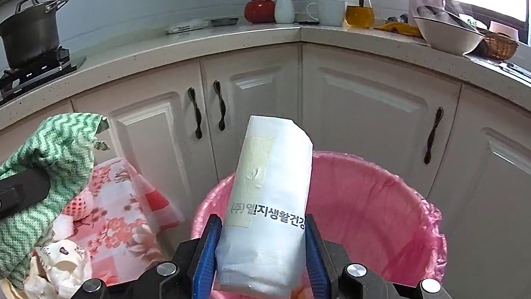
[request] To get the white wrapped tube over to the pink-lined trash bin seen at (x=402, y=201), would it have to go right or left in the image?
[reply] right
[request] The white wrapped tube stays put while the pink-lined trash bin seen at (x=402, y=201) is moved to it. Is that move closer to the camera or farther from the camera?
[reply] closer
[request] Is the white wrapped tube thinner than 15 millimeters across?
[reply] No
